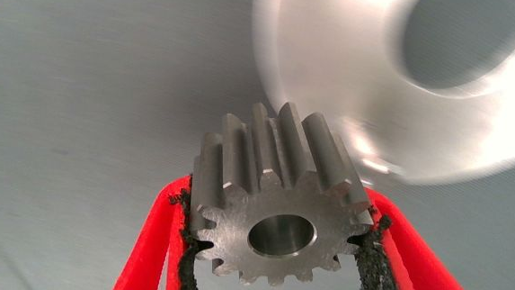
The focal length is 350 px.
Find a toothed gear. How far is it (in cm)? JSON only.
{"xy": [280, 202], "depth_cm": 7.1}
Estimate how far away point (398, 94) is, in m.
0.129
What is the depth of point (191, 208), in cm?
7.8
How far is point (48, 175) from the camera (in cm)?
15.0
